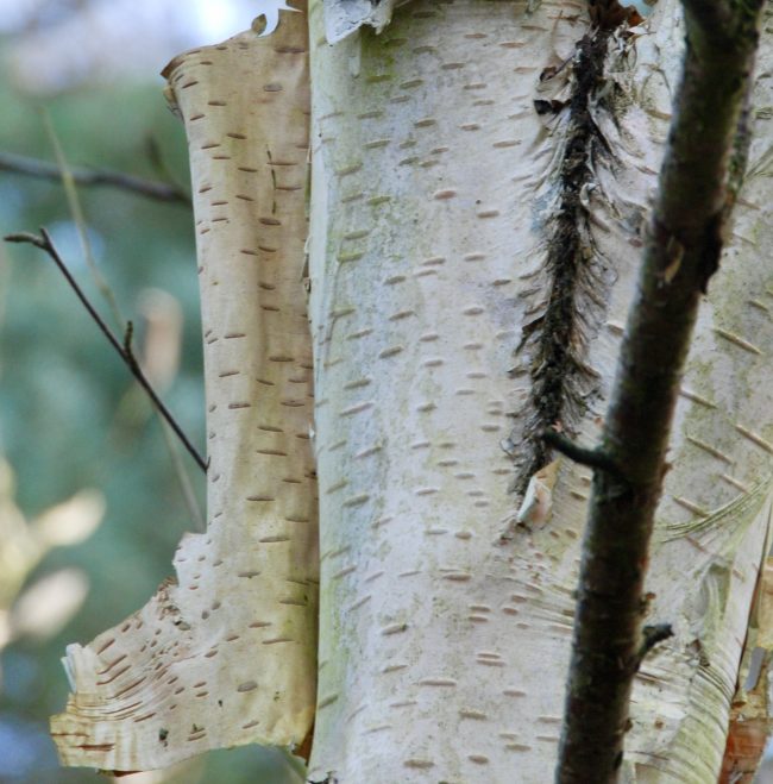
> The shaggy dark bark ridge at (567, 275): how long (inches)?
Probably 7.6 inches.
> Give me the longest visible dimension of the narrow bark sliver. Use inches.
I'd put the narrow bark sliver at 13.3 inches.
